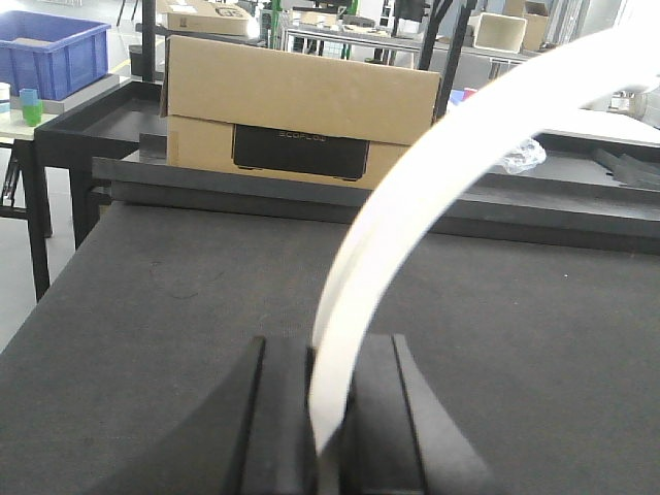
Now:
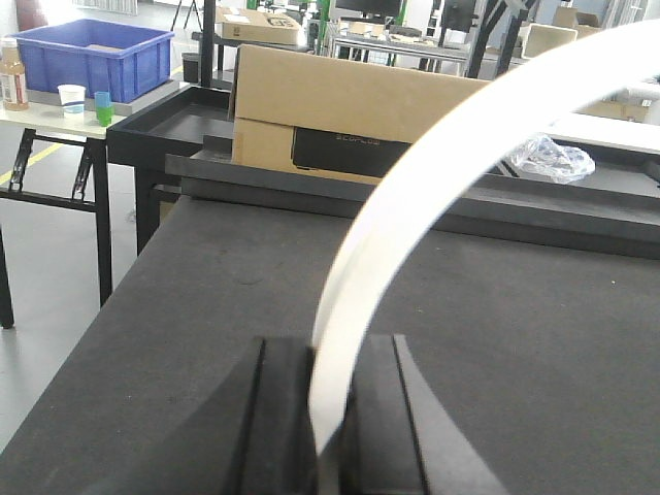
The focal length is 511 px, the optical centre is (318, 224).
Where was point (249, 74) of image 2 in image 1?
[181, 68]
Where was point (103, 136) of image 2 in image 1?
[31, 137]
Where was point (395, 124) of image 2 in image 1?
[340, 119]
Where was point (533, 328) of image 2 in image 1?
[486, 330]
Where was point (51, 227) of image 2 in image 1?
out of view
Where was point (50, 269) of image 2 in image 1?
out of view
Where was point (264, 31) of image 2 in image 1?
[212, 21]
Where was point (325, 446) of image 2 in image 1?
moved
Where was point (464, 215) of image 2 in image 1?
hidden
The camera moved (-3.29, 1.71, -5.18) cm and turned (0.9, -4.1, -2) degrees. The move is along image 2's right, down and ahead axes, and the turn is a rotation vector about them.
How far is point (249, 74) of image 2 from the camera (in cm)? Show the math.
Same point in image 1: (181, 68)
Lens distortion: small
Corrected for the turn = (181, 68) rotated by (-0.9, 4.1, 2) degrees = (225, 75)
Parallax in x = 225 - 249 = -24 px
Pixels from centre = 225 - 318 = -93 px
Depth = (focal length · move right - pixels from centre · move ahead) / parallax = (511 · (-3.29) - (-93) · (-5.18)) / (-24) = (-1681.19 - 481.74) / (-24) = -2162.93 / (-24) = 90.1 cm
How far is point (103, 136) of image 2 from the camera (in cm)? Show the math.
Same point in image 1: (31, 137)
Lens distortion: small
Corrected for the turn = (31, 137) rotated by (-0.9, 4.1, 2) degrees = (81, 139)
Parallax in x = 81 - 103 = -22 px
Pixels from centre = 81 - 318 = -237 px
Depth = (focal length · move right - pixels from centre · move ahead) / parallax = (511 · (-3.29) - (-237) · (-5.18)) / (-22) = (-1681.19 - 1227.66) / (-22) = -2908.85 / (-22) = 132.2 cm
